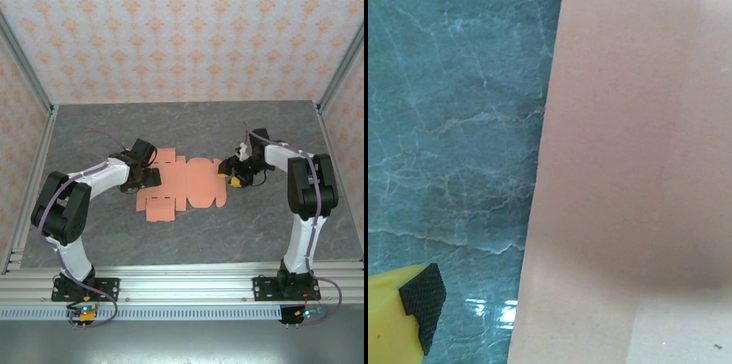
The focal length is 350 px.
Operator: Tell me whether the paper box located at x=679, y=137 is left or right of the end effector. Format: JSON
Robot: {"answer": "right"}
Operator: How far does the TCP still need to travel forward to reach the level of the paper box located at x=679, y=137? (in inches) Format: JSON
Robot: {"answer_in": 1}
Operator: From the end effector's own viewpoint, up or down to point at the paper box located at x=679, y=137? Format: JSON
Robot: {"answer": "up"}
